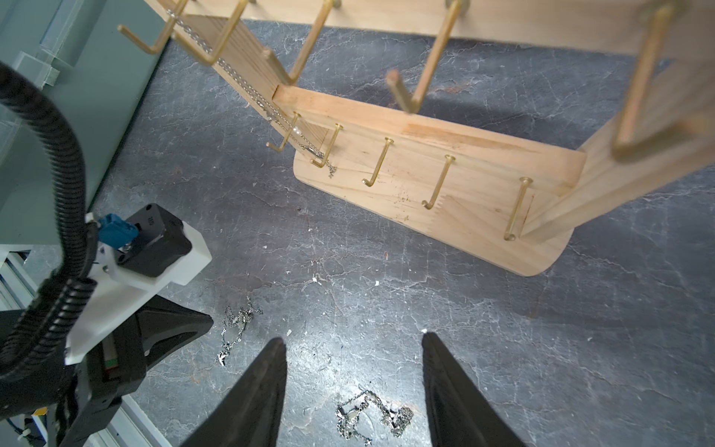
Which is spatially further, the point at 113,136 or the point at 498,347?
the point at 113,136

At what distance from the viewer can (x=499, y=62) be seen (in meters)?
0.238

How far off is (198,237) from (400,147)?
158 millimetres

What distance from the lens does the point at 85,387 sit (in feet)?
0.505

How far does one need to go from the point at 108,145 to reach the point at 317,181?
0.403 m

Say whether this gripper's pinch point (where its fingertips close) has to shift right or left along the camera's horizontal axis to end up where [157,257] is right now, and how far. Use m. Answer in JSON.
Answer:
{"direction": "left", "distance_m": 0.126}

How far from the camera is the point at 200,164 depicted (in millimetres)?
351

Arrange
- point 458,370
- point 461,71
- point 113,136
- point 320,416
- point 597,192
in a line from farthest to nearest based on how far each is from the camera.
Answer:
point 113,136 > point 461,71 > point 320,416 > point 597,192 > point 458,370

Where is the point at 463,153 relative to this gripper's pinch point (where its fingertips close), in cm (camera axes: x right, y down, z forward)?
(6.2, -8.4, 4.6)

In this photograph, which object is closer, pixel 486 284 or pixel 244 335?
pixel 486 284

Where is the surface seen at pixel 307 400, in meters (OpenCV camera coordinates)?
(-0.041, 0.158, 0.230)

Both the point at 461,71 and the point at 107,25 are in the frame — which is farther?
the point at 107,25

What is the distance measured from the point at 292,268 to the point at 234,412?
0.203 metres

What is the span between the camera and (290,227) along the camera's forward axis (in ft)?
0.910

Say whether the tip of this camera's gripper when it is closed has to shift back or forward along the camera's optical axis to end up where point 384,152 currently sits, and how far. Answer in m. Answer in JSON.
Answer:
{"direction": "forward", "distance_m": 0.071}

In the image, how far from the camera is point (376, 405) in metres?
0.210

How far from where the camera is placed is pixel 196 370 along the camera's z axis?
0.278m

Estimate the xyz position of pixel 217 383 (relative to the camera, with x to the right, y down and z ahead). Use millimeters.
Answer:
(-142, 165, 265)

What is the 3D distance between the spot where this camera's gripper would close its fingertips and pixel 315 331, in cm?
16.0

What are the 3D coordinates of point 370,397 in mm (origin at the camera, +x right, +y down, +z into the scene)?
(16, 144, 212)

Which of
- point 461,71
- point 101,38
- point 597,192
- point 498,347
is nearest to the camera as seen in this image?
point 597,192

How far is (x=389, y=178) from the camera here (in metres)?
0.241

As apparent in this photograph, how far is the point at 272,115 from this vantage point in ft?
0.610

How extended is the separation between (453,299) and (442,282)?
0.048 feet

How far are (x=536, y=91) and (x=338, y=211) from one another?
0.207 meters

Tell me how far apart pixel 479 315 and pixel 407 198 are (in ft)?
0.353

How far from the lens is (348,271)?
9.60 inches
